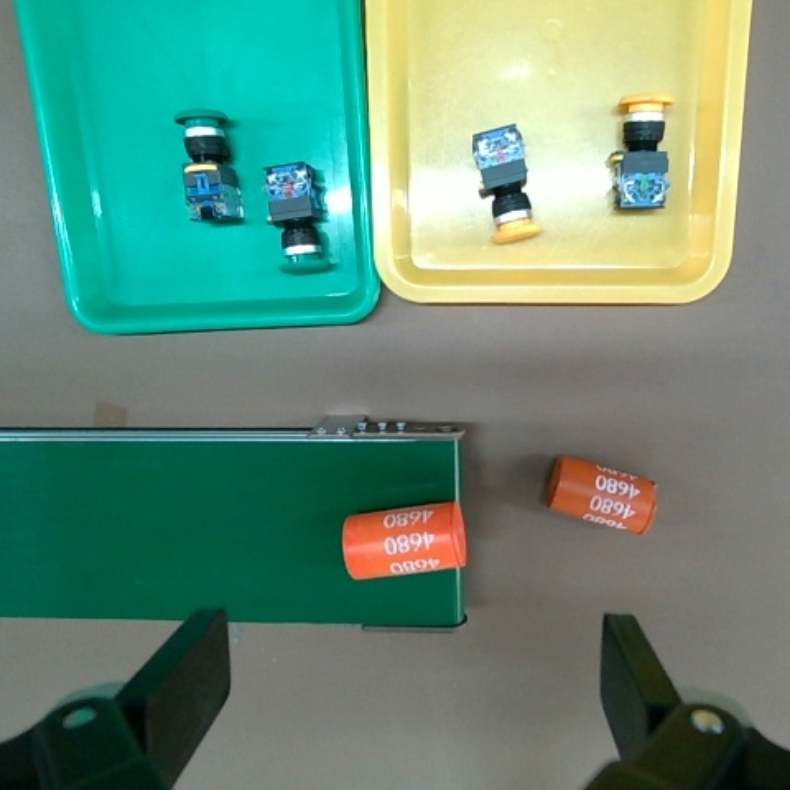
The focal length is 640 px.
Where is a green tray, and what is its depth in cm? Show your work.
Pixel: (114, 66)
Edge pixels: (44, 168), (367, 153)
Apparent span = √((367 - 44)² + (168 - 153)²) = 323 px
Physical span ≈ 24.8 cm
Depth = focal length × physical span / apparent span = 640 × 24.8 / 323 = 49.1 cm
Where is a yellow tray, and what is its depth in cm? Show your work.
Pixel: (456, 69)
Edge pixels: (372, 151), (738, 151)
Apparent span = 738 - 372 = 366 px
Physical span ≈ 26.4 cm
Depth = focal length × physical span / apparent span = 640 × 26.4 / 366 = 46.2 cm
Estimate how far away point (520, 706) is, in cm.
58.5
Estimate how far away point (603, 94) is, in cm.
47.2
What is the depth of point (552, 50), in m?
0.468
